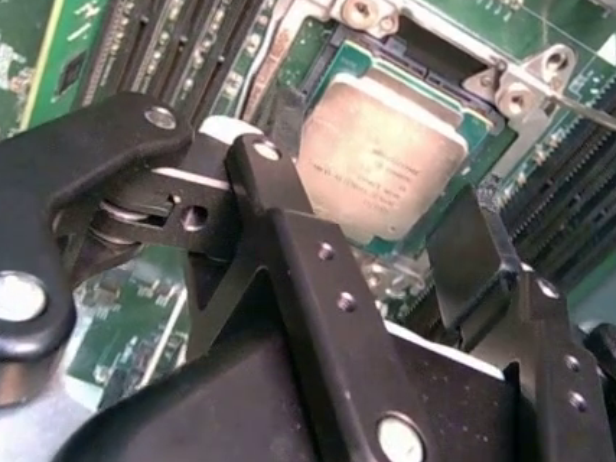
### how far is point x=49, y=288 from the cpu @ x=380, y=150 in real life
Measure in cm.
Straight line: 10.3 centimetres.

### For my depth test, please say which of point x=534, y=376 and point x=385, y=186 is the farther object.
Point x=385, y=186, by depth.

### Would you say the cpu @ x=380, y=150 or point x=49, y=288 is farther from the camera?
the cpu @ x=380, y=150

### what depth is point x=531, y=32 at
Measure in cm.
Depth: 13.7 centimetres.

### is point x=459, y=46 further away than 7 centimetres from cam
yes

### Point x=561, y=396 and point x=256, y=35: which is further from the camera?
That would be point x=256, y=35.

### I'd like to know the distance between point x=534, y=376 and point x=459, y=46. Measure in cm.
It's about 8.3 centimetres.

